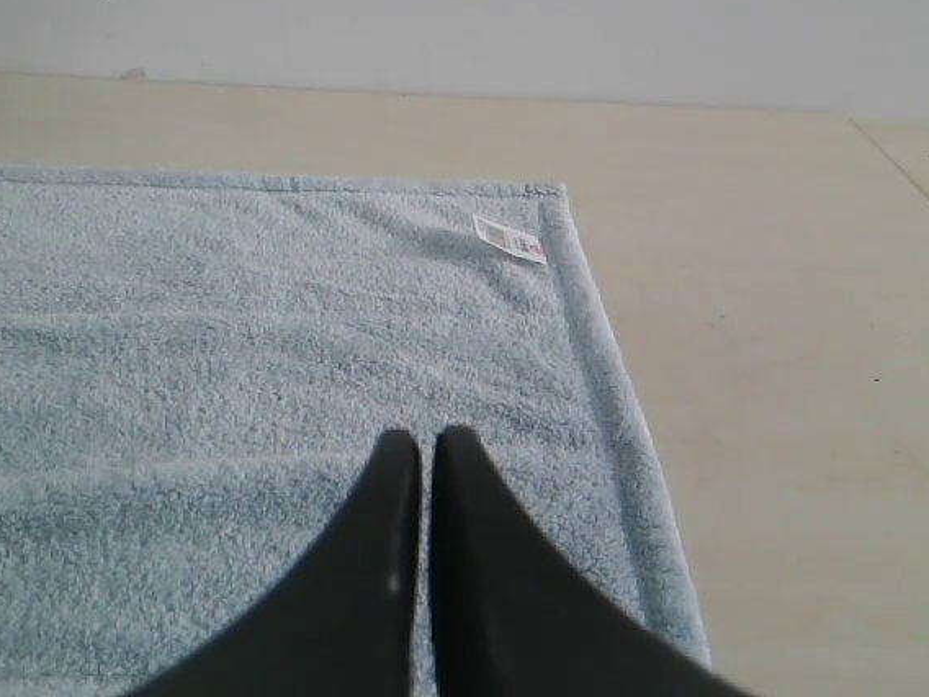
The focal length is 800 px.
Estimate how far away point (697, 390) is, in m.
0.389
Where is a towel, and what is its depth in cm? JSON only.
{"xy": [208, 352], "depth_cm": 38.5}
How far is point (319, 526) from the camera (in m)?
0.311
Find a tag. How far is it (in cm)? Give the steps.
Location: (511, 239)
Endpoints: (475, 228), (543, 252)
Span in pixels = √((543 − 475)² + (252 − 228)²) = 72 px
Actual span ≈ 4.5 cm
Depth = focal length × actual span / span in pixels = 800 × 4.5 / 72 = 50.0 cm
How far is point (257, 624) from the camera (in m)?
0.069
